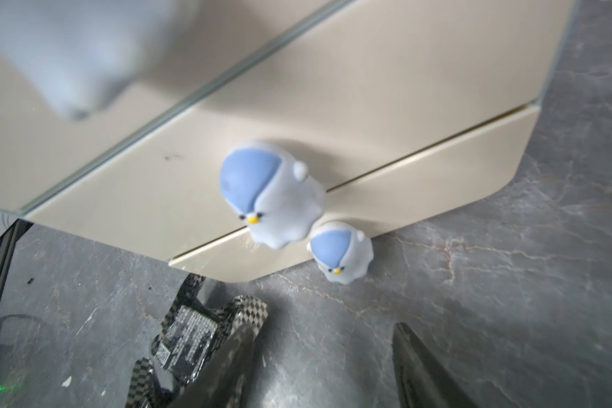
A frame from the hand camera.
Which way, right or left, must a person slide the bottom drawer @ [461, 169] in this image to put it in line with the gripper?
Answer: left
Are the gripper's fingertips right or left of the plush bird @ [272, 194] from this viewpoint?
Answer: right
